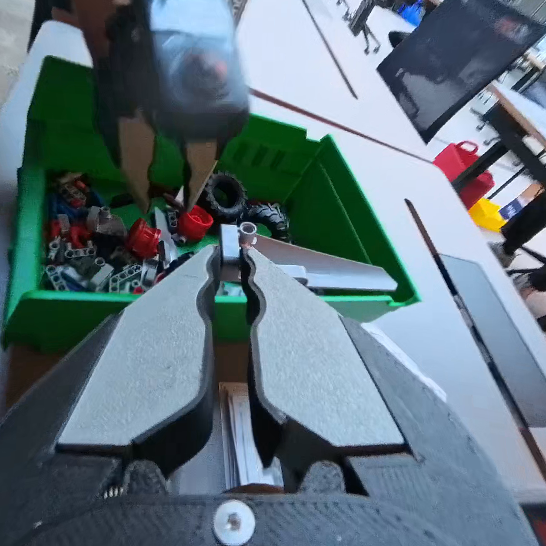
Is the surface at (66, 233) nearer the camera than the surface at (120, 94), or is it the reverse? Reply in plain English. That would be the surface at (120, 94).
Distance between the surface at (66, 233) and the surface at (485, 491) please
Reply in plain English. My estimate is 310 mm.
Determine the distance from the surface at (288, 306) to the surface at (279, 238). Reply in plain English. The distance is about 252 mm.
